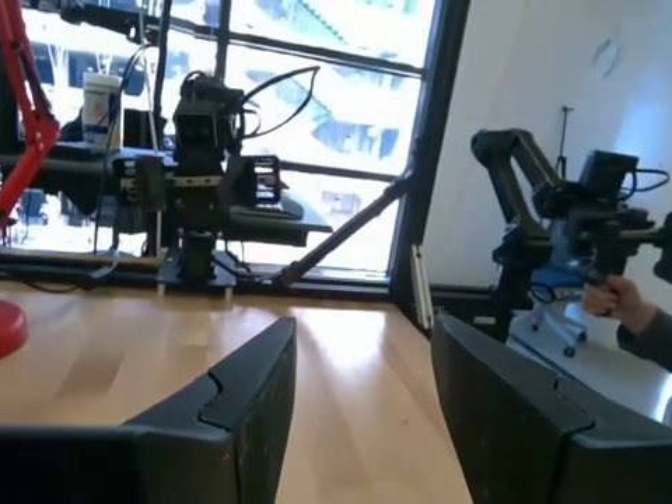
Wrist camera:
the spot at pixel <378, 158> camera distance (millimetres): 3692
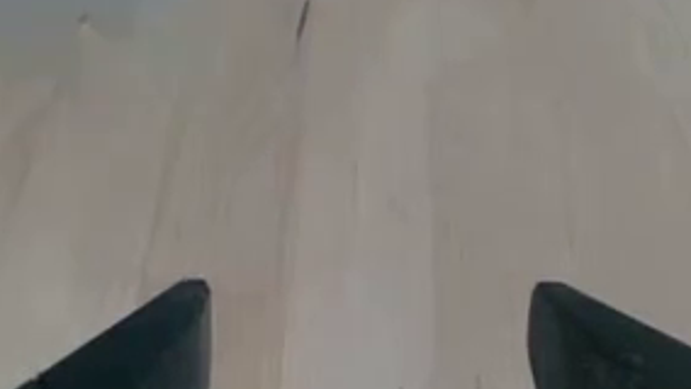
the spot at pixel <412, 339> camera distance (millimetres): 248
